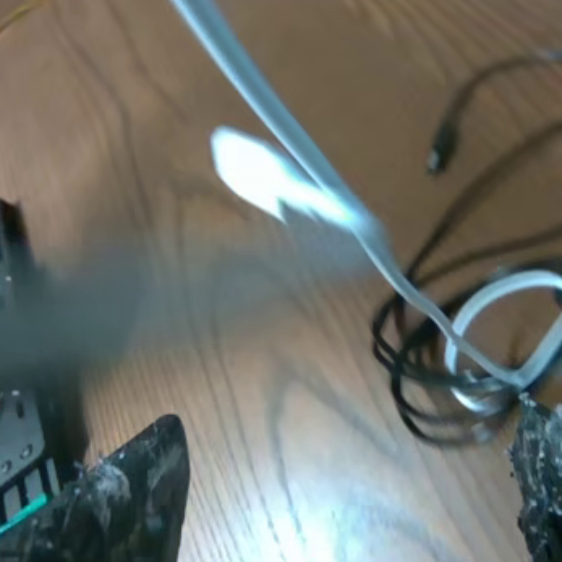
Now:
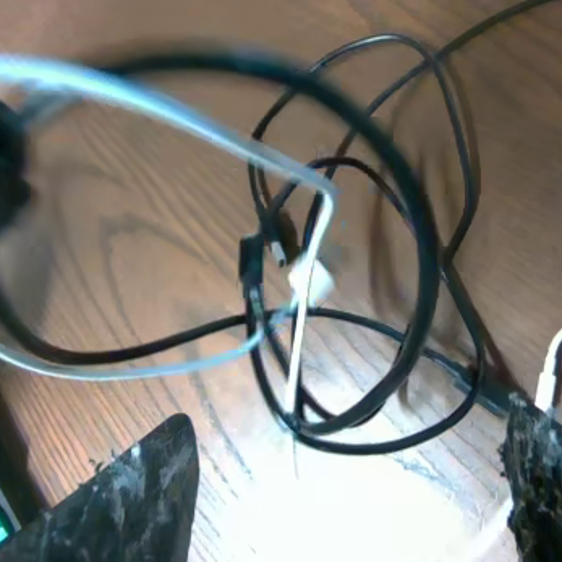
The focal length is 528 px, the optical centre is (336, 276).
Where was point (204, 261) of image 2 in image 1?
[310, 318]
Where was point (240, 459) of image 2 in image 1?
[298, 523]
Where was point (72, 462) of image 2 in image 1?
hidden
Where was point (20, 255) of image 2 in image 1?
[133, 256]
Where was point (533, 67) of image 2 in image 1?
out of view
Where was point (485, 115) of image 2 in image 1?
out of view
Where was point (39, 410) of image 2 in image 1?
[111, 409]
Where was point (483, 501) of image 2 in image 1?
out of view
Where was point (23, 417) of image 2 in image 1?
[93, 410]
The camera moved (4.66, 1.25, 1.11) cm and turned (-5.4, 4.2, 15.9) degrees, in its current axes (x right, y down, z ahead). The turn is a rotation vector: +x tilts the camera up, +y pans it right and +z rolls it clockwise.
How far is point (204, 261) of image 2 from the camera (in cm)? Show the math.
Match in image 1: (310, 318)
Lens distortion: small
Corrected for the turn = (310, 318) rotated by (5.4, -4.2, -15.9) degrees = (277, 280)
Parallax in x = 277 - 204 = 73 px
Pixels from centre = 277 - 336 = -59 px
Depth = (focal length * move right - pixels from centre * move ahead) / parallax = (528 * 4.66 - (-59) * 1.11) / 73 = (2460.48 - (-65.49)) / 73 = 2525.97 / 73 = 34.6 cm
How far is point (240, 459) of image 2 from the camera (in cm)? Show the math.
Match in image 1: (298, 523)
Lens distortion: small
Corrected for the turn = (298, 523) rotated by (5.4, -4.2, -15.9) degrees = (322, 472)
Parallax in x = 322 - 240 = 82 px
Pixels from centre = 322 - 336 = -14 px
Depth = (focal length * move right - pixels from centre * move ahead) / parallax = (528 * 4.66 - (-14) * 1.11) / 82 = (2460.48 - (-15.54)) / 82 = 2476.02 / 82 = 30.2 cm
